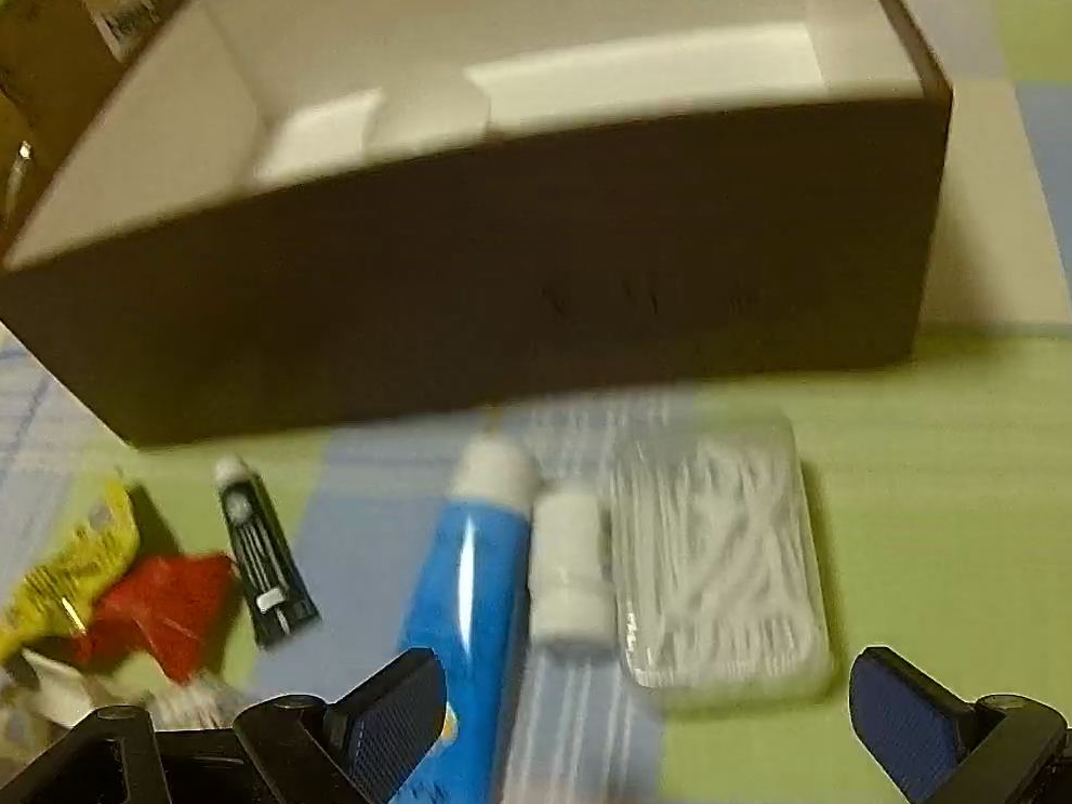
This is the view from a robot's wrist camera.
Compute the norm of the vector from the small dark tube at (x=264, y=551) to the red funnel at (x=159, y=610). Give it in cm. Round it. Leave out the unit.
5
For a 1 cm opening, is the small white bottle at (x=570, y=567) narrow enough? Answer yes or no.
No
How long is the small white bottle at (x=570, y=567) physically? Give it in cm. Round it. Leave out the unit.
5
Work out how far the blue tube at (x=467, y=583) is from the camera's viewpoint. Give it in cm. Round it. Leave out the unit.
24
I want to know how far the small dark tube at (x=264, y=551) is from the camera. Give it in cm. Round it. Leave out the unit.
27
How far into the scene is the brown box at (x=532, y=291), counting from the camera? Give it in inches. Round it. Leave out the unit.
10
